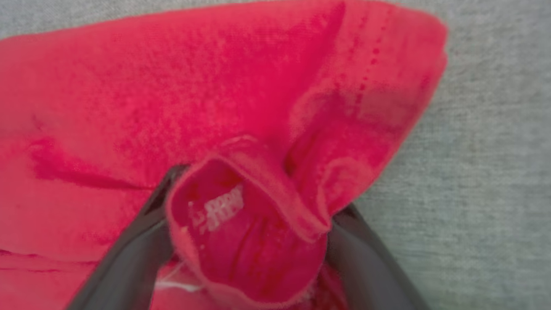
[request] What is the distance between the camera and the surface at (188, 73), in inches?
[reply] 3.7 inches
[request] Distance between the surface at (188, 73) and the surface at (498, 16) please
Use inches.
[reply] 3.3 inches
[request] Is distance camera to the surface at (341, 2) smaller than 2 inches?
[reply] No
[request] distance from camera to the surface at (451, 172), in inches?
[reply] 3.5 inches
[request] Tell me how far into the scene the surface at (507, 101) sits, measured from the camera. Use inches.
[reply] 3.2 inches
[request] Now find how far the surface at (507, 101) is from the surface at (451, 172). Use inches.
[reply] 0.9 inches
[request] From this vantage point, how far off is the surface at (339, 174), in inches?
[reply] 3.4 inches
